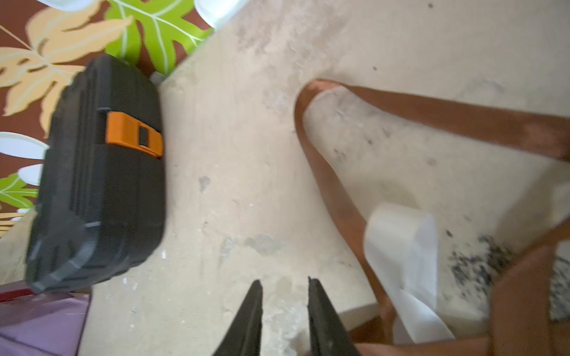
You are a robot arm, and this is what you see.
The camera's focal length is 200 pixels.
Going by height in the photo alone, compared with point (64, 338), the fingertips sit higher.
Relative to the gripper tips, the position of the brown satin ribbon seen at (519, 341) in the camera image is lower.
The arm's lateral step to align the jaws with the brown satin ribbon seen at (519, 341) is 11 cm right.
